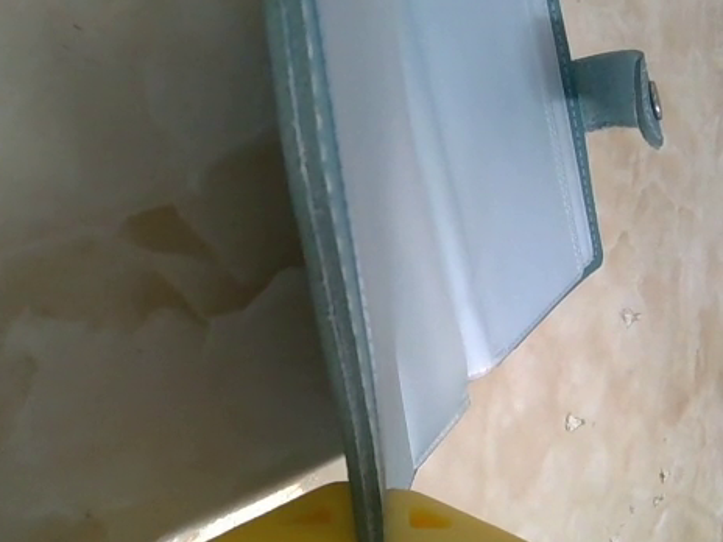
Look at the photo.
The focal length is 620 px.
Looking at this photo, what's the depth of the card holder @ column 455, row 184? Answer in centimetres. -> 13.6 cm
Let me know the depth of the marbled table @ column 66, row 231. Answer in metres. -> 0.088 m
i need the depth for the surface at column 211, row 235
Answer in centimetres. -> 10.4 cm
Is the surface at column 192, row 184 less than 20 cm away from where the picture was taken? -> Yes
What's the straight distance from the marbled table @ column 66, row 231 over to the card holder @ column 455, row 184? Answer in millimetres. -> 80 mm
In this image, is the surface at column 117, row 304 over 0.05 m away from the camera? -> Yes
